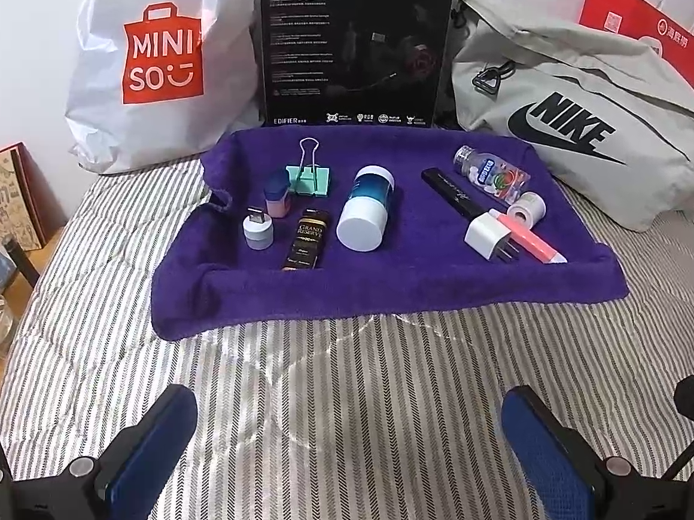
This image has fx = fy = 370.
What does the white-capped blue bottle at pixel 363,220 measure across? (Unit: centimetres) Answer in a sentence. The true width of the white-capped blue bottle at pixel 363,220 is 3.3cm.
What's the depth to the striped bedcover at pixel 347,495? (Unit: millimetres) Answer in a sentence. In this image, the depth of the striped bedcover at pixel 347,495 is roughly 180mm.
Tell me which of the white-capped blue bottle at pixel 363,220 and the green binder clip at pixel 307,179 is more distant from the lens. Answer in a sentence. In terms of distance to the camera, between the white-capped blue bottle at pixel 363,220 and the green binder clip at pixel 307,179 the larger belongs to the green binder clip.
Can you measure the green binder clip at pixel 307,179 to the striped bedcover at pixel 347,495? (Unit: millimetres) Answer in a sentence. The striped bedcover at pixel 347,495 lies at a distance from the green binder clip at pixel 307,179 of about 265mm.
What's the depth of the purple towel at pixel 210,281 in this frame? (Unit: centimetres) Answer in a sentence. The purple towel at pixel 210,281 lies at roughly 22.9cm from the camera.
